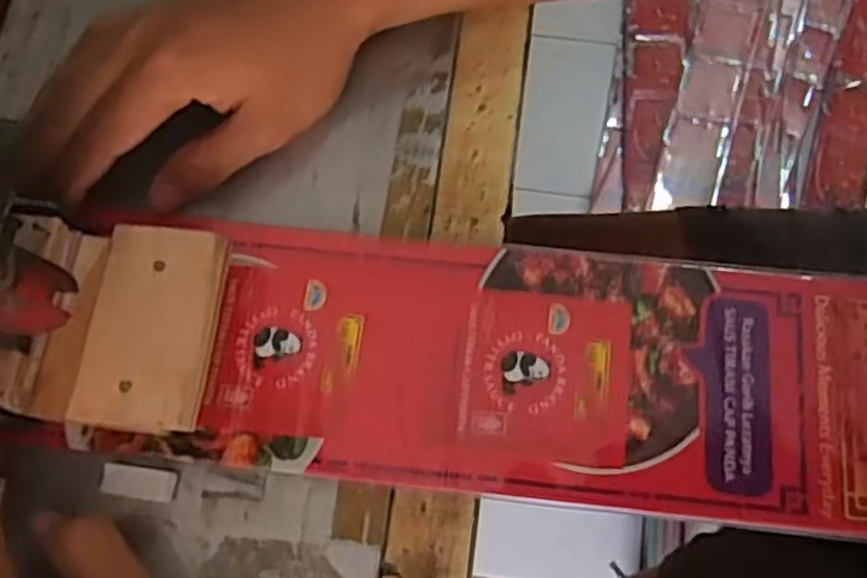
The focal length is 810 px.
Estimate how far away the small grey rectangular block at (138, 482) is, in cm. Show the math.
Opposite edges: (101, 477), (176, 488)
Real span ≈ 3.1 cm
Span in the image = sqrt((176 - 101)^2 + (488 - 477)^2) = 76 px
Distance from the camera = focal length * real span / span in the image = 810 * 3.1 / 76 = 33.0 cm
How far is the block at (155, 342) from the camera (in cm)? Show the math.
Opposite edges: (176, 229), (128, 431)
Real span ≈ 8.2 cm
Span in the image = sqrt((176 - 128)^2 + (431 - 229)^2) = 208 px
Distance from the camera = focal length * real span / span in the image = 810 * 8.2 / 208 = 31.9 cm
